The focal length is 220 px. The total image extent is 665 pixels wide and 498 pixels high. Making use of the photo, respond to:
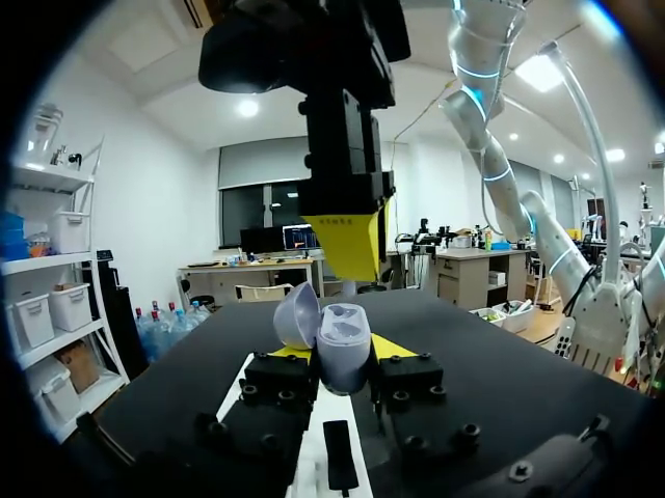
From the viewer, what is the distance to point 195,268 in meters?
2.092

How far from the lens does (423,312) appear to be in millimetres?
502

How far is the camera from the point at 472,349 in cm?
29.5

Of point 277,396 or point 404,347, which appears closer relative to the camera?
point 277,396

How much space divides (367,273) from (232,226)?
3218mm

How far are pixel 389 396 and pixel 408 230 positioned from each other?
305.6 centimetres

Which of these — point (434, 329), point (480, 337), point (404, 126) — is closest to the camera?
point (480, 337)

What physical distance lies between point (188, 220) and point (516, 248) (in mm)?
3964

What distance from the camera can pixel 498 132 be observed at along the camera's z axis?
85.80 inches

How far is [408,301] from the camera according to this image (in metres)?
0.603

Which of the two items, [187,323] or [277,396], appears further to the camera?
[187,323]

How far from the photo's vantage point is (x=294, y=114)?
7.087 ft

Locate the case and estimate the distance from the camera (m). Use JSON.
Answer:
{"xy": [342, 350], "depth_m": 0.089}

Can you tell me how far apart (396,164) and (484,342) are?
306.5cm

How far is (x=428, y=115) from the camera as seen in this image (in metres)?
2.158

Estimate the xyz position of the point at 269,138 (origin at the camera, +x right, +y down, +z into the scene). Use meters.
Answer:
(-1.038, -1.637, 2.685)

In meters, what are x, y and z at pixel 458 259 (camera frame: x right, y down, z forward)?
(0.956, 0.054, 1.626)

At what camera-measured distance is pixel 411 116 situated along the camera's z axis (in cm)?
225.4
